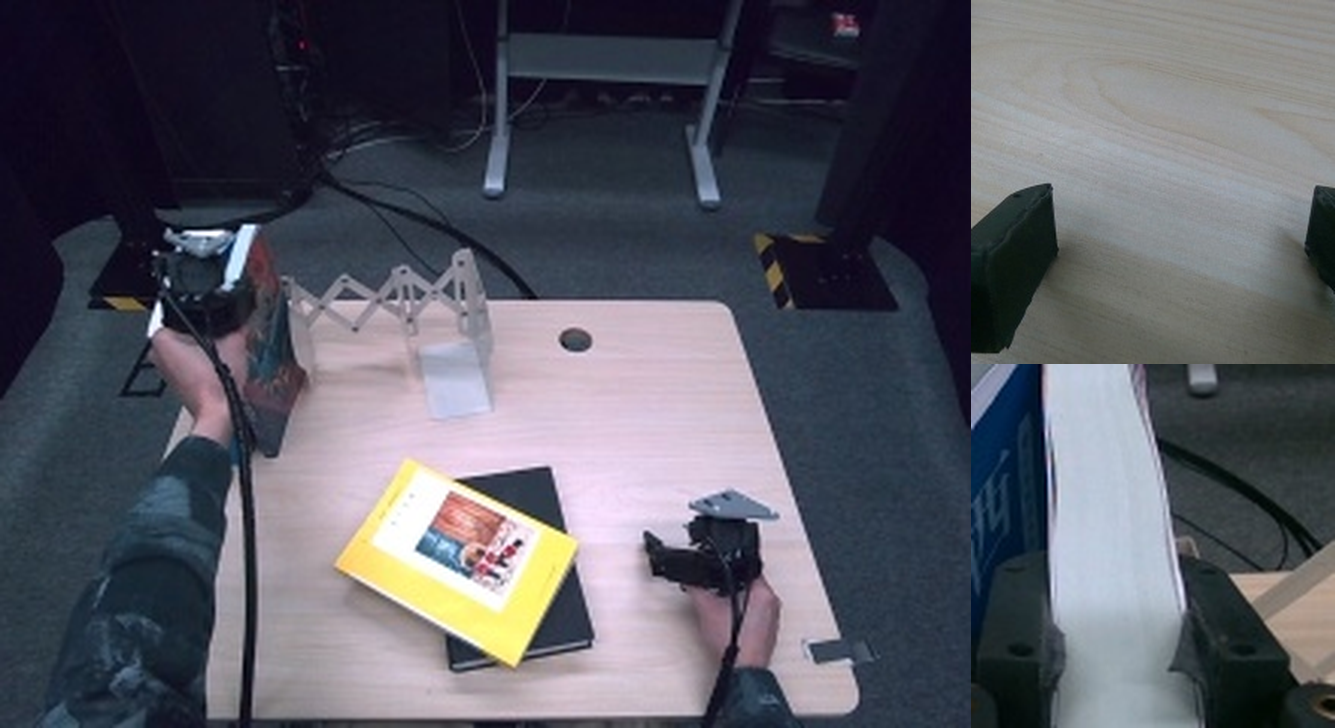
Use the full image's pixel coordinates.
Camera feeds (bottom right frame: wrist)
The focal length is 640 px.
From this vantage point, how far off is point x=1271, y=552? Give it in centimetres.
about 129.9 cm
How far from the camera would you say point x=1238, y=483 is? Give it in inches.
about 56.8 in
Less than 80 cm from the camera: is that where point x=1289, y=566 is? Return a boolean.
false
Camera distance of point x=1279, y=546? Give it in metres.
about 1.309 m
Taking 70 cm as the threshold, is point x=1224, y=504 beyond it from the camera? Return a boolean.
true
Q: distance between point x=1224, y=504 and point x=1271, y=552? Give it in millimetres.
about 161 mm
